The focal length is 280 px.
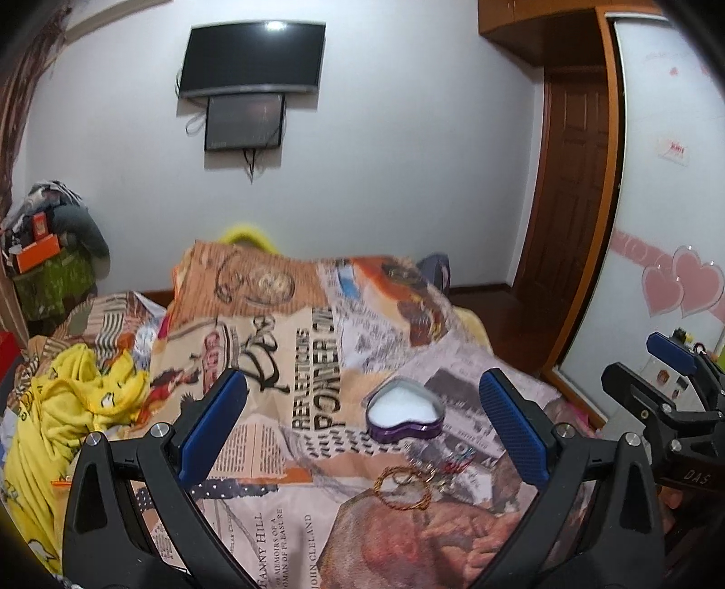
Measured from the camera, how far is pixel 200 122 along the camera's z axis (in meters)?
1.045

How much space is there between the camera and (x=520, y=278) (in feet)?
6.855

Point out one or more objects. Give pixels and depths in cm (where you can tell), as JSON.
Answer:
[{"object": "purple heart-shaped tin", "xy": [404, 413], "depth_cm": 33.4}, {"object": "gold bracelet", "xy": [403, 488]}, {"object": "bedspread", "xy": [295, 354], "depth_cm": 44.4}]

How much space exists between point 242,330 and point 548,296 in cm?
208.8

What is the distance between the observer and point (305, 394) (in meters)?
0.368

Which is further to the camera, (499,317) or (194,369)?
(499,317)

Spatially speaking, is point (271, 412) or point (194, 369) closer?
point (271, 412)

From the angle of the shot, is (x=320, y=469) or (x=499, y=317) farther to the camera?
(x=499, y=317)

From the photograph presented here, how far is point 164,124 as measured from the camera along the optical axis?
965 millimetres

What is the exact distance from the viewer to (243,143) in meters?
1.122

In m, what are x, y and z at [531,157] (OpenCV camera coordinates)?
(1.360, -1.094, 1.771)

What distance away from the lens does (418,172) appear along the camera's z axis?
1570 mm

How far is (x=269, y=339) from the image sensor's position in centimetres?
45.0

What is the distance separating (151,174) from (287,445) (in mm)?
1519

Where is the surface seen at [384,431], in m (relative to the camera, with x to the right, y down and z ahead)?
(0.025, 0.167, 0.304)

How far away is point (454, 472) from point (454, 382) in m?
0.170

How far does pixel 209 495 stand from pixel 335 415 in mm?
202

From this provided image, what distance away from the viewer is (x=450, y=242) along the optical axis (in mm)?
1872
